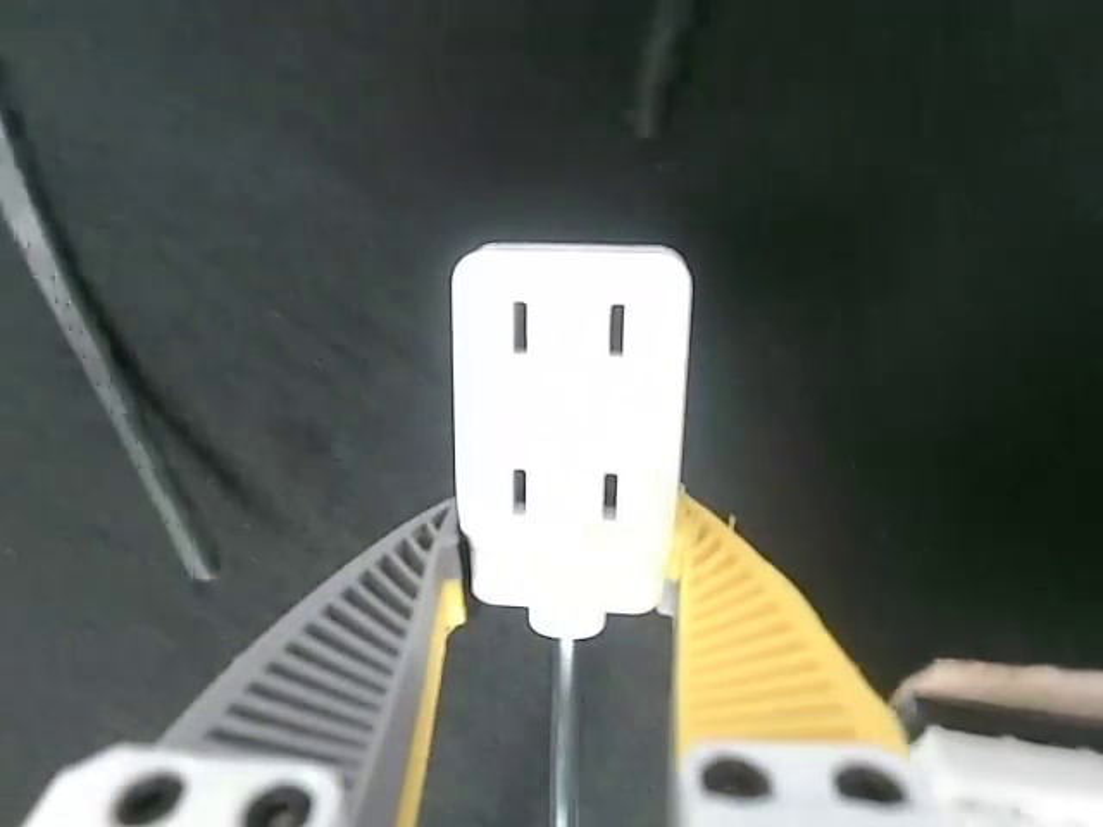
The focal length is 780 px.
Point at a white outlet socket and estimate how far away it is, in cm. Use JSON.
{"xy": [573, 441], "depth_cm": 11.2}
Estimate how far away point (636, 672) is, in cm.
18.2
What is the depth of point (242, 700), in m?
0.09
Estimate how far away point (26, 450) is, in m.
0.18
